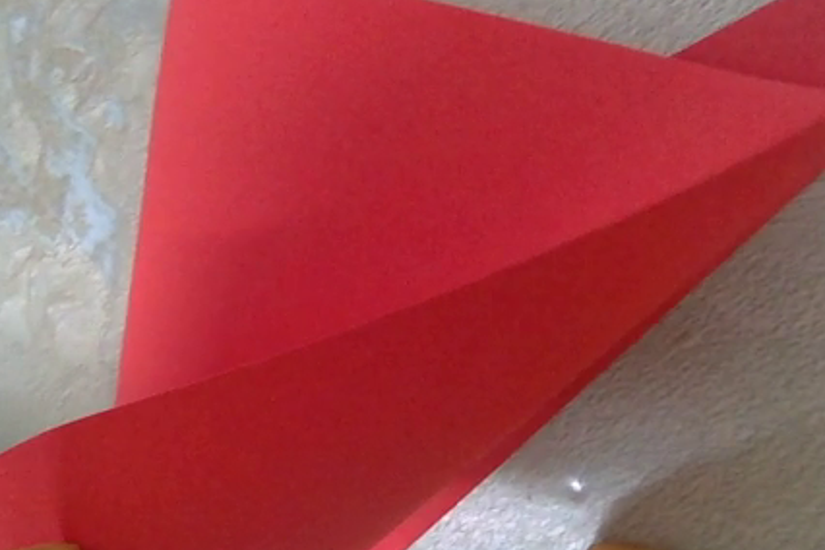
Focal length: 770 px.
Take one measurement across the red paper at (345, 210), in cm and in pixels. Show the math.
Physical span: about 7.3 cm
Opposite edges: (170, 17), (539, 425)
Apparent span = sqrt((539 - 170)^2 + (425 - 17)^2) = 550 px
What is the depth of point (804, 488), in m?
0.078
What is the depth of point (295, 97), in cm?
9.5
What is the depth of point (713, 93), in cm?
7.3
